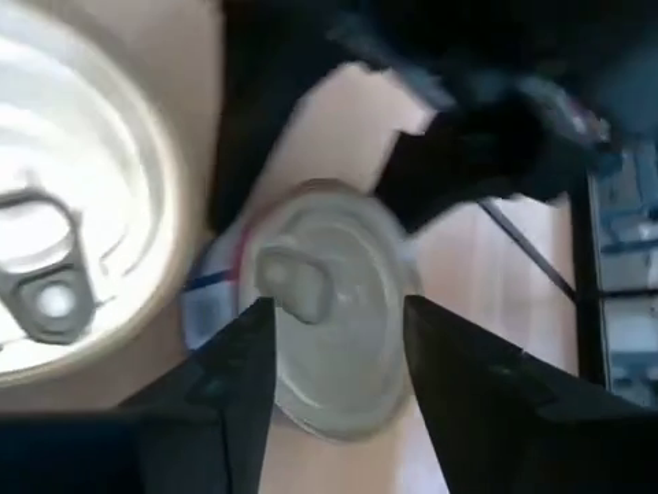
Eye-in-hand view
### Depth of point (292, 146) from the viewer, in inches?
Approx. 8.2in

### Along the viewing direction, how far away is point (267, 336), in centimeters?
Approx. 9.2cm

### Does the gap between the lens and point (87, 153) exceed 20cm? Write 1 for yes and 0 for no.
0

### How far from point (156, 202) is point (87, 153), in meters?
Approx. 0.020m

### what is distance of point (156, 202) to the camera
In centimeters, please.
Approx. 11.3cm

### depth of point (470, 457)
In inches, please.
Approx. 3.0in

